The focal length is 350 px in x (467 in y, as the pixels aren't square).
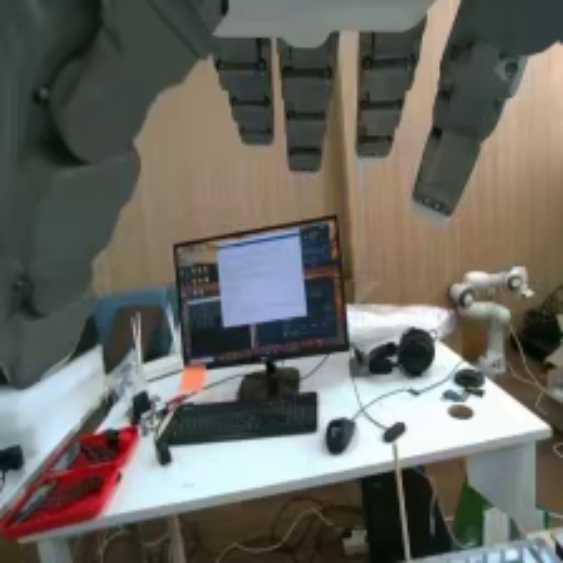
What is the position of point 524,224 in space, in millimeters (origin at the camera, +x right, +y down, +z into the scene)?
(1824, -319, 2607)

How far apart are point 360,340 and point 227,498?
1.992 ft

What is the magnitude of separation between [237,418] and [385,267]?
6.271 ft

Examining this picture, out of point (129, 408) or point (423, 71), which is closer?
point (129, 408)

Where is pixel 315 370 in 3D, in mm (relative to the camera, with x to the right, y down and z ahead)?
(95, 214, 1084)

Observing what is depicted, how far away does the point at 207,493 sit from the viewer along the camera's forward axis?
2.284 ft

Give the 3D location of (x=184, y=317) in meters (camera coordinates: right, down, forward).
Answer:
(-0.323, 0.091, 1.110)

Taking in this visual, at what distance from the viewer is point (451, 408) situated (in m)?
0.80

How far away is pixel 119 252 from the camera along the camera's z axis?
254.5 centimetres

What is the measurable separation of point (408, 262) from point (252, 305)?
1817 millimetres

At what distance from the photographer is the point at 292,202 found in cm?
261.7

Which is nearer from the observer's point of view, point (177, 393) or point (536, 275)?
point (177, 393)

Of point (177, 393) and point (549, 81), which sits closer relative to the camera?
point (177, 393)

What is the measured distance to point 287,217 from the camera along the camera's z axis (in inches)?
103.47

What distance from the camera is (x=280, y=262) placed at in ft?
3.55

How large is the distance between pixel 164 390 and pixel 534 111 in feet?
9.37

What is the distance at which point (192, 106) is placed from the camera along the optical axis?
8.141ft

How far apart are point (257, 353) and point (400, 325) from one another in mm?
484

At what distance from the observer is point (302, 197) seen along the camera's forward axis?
2.62 meters

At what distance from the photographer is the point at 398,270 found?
8.461 ft

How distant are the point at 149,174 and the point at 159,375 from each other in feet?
5.31

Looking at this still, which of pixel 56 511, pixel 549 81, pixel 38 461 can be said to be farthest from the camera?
pixel 549 81

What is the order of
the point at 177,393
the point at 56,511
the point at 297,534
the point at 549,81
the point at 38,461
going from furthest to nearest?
the point at 549,81
the point at 297,534
the point at 177,393
the point at 38,461
the point at 56,511
